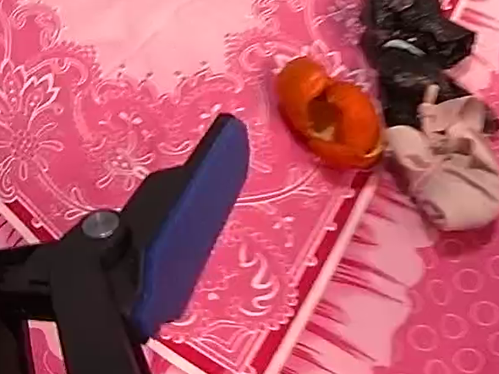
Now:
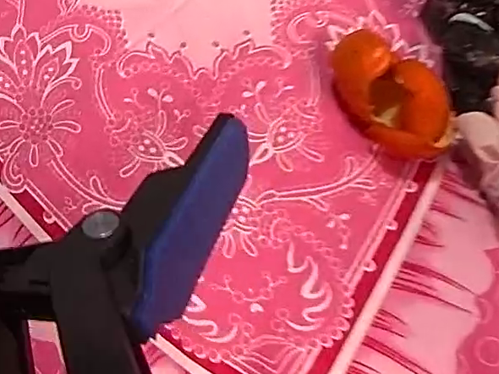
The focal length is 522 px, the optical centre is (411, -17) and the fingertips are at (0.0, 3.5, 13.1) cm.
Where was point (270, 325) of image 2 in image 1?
[225, 311]
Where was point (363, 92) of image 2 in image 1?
[302, 112]
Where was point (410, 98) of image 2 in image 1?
[341, 116]
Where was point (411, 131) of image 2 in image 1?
[345, 144]
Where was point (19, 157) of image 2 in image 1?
[10, 172]
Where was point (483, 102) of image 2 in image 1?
[413, 118]
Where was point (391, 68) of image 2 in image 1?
[325, 90]
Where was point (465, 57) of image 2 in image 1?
[394, 79]
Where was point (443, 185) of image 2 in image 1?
[377, 192]
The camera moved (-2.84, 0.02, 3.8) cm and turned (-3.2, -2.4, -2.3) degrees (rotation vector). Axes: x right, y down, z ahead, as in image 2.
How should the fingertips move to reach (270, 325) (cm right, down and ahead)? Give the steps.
In image 1: (225, 311)
Lens distortion: too large to triangulate
Depth ≈ 18.0 cm
Right of the camera ≈ -6.0 cm
Down from the camera ≈ 14.4 cm
From the fingertips = (right, down, depth) - fingertips = (-6.0, 14.4, 18.0) - (0.0, 3.5, 13.1) = (-6.0, 10.9, 4.9) cm
Between the fingers? no
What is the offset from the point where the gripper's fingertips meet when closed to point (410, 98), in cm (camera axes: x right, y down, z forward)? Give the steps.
In image 1: (341, 116)
Lens distortion: small
With the camera's turn undone = (341, 116) rotated by (3.2, 2.4, 2.3) degrees = (359, 82)
Disparity in x = 359 - 410 = -51 px
Pixels from centre = 359 - 411 = -52 px
Depth = (focal length × move right - pixels from centre × move ahead) / disparity = (522 × (-2.84) - (-52) × 3.8) / (-51) = (-1482.48 - (-197.6)) / (-51) = -1284.88 / (-51) = 25.2 cm
Right of the camera = (x - centre x) × depth / focal length = (410 - 411) × 25.2 / 522 = 0.0 cm
Down from the camera = (y - centre y) × depth / focal length = (98 - (-17)) × 25.2 / 522 = 5.6 cm
From the fingertips = (right, down, depth) - fingertips = (0.0, 5.6, 25.2) - (0.0, 3.5, 13.1) = (0.0, 2.1, 12.1) cm
Between the fingers? no
